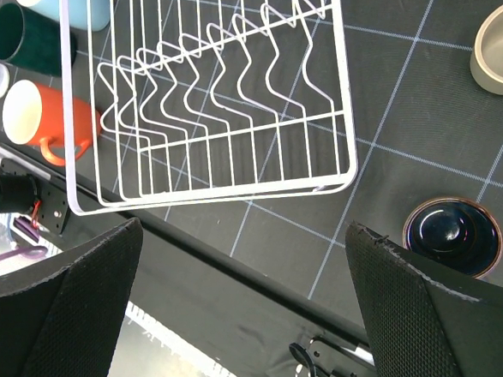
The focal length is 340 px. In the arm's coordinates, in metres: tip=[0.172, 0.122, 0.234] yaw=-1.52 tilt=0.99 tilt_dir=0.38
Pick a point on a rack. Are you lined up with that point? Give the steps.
Rack: at (256, 141)
Where the gripper would land if lowered straight down: (341, 209)
Offset right in the image: about -0.097 m
Offset up in the image: about 0.077 m
Image right, in the arm's axes = (cos(yaw), sin(yaw)) = (cos(-1.52), sin(-1.52)) = (0.051, -0.999)
Image up, in the arm's axes = (-sin(yaw), cos(yaw)) = (0.999, 0.051)
Move = offset right * image right + offset up * image up = -0.097 * (0.051, -0.999) + 0.077 * (0.999, 0.051) = (0.072, 0.101) m
Goal = tip + move = (0.172, 0.122) + (0.072, 0.101) = (0.244, 0.223) m
Length of the move = sqrt(0.072^2 + 0.101^2) = 0.124 m
Lined up (within 0.02 m)? 0.124 >= 0.02, so no
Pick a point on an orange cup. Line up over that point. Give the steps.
Orange cup: at (33, 106)
Where the gripper would land if lowered straight down: (341, 209)
Offset right in the image: about -0.392 m
Offset up in the image: about 0.134 m
Image right, in the arm's axes = (cos(yaw), sin(yaw)) = (cos(-1.52), sin(-1.52)) = (0.051, -0.999)
Image up, in the arm's axes = (-sin(yaw), cos(yaw)) = (0.999, 0.051)
Move = offset right * image right + offset up * image up = -0.392 * (0.051, -0.999) + 0.134 * (0.999, 0.051) = (0.114, 0.398) m
Goal = tip + move = (0.172, 0.122) + (0.114, 0.398) = (0.286, 0.520) m
Length of the move = sqrt(0.114^2 + 0.398^2) = 0.414 m
Lined up before moving (within 0.02 m)? 0.414 >= 0.02, so no
